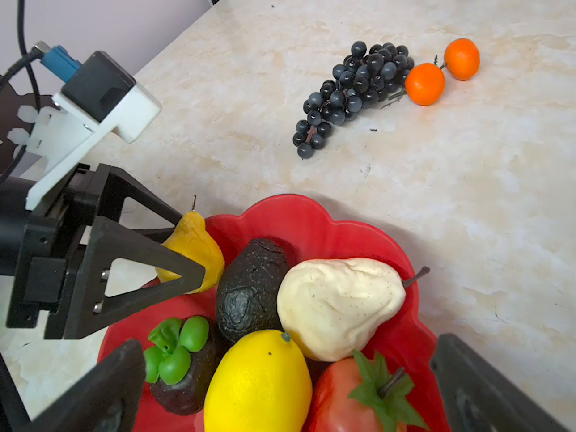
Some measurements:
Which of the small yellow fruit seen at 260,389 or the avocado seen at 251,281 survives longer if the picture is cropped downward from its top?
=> the small yellow fruit
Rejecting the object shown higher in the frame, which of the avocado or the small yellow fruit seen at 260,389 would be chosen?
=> the small yellow fruit
